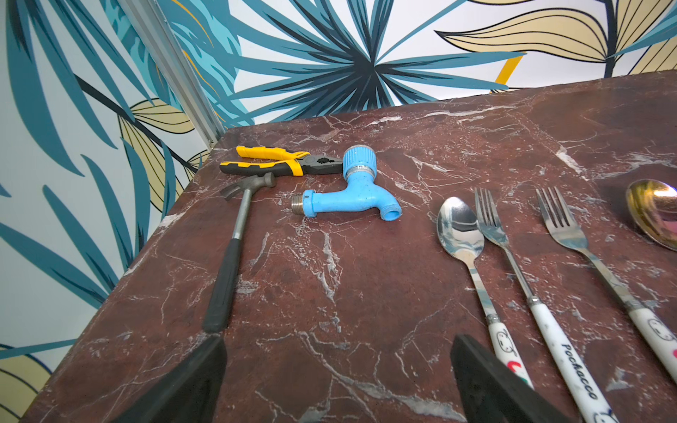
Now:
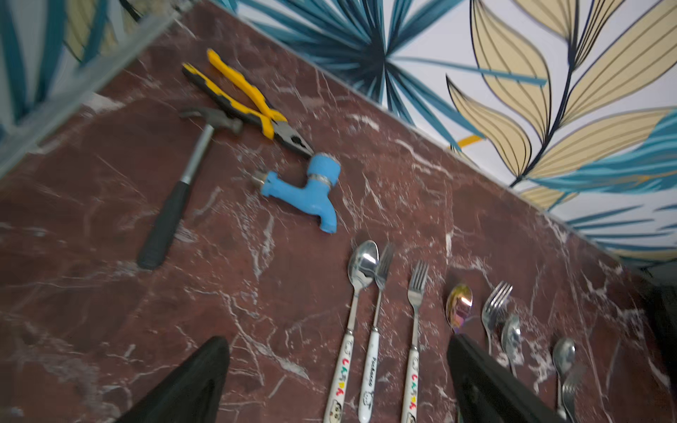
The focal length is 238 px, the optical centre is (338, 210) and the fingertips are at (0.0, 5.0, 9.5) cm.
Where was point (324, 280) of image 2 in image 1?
[418, 269]
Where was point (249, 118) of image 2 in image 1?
[277, 169]
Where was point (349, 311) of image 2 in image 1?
[475, 294]
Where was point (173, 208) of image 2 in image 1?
[228, 264]
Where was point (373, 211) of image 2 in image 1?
[438, 178]
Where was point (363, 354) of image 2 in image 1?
[541, 348]
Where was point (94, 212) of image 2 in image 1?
[167, 300]
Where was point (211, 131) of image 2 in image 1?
[249, 193]
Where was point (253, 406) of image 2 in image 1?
out of view
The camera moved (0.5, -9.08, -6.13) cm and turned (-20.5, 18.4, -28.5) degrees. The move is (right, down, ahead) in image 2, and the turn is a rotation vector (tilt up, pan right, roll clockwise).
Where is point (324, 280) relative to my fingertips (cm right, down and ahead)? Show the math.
In image 1: (418, 269)
Lens distortion: small
Corrected for the turn = (418, 269) rotated by (20.5, -18.4, 28.5) degrees = (325, 195)
Parallax in y = 195 − 280 = -85 px
Pixels from centre = 195 − 210 = -15 px
Depth = (focal length × move down − pixels from centre × move ahead) ÷ parallax = (238 × (-9.08) − (-15) × (-6.13)) ÷ (-85) = (-2161.04 − 91.95) ÷ (-85) = -2252.99 ÷ (-85) = 26.5 cm
Right of the camera ≈ -1.5 cm
Down from the camera ≈ 7.3 cm
From the fingertips = (right, down, depth) − fingertips = (-1.5, 7.3, 26.5) − (0.0, 5.0, 9.5) = (-1.5, 2.3, 17.0) cm
Between the fingers? no
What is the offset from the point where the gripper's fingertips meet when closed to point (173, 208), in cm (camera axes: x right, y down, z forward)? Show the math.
In image 1: (228, 264)
Lens distortion: small
Corrected for the turn = (228, 264) rotated by (20.5, -18.4, 28.5) degrees = (118, 84)
Parallax in y = 84 − 208 = -124 px
Pixels from centre = 84 − 210 = -126 px
Depth = (focal length × move down − pixels from centre × move ahead) ÷ parallax = (238 × (-9.08) − (-126) × (-6.13)) ÷ (-124) = (-2161.04 − 772.38) ÷ (-124) = -2933.42 ÷ (-124) = 23.7 cm
Right of the camera = (x − centre x) × depth ÷ focal length = (173 − 338) × 23.7 ÷ 238 = -16.4 cm
Down from the camera = (y − centre y) × depth ÷ focal length = (208 − 210) × 23.7 ÷ 238 = -0.2 cm
From the fingertips = (right, down, depth) − fingertips = (-16.4, -0.2, 23.7) − (0.0, 5.0, 9.5) = (-16.4, -5.2, 14.2) cm
Between the fingers? no
